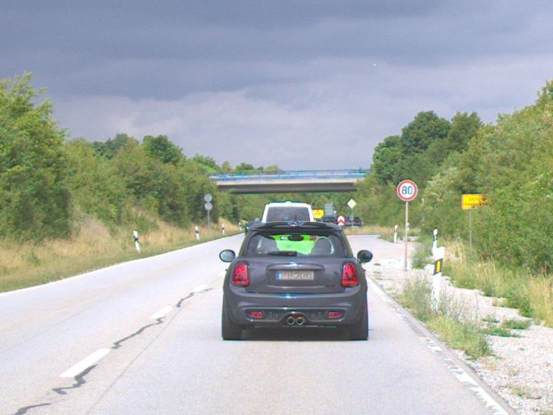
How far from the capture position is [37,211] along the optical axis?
78.9 m

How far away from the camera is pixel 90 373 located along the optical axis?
21.2 metres

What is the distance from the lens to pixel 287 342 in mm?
26531

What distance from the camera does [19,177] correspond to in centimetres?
7893

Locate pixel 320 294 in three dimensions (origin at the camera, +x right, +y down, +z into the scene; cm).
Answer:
(49, 97, 2501)

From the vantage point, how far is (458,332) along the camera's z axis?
28288mm

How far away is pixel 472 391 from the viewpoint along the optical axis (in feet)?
62.9

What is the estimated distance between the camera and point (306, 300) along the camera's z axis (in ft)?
82.2

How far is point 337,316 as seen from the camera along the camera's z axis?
25.0 metres

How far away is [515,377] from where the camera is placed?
21376 millimetres
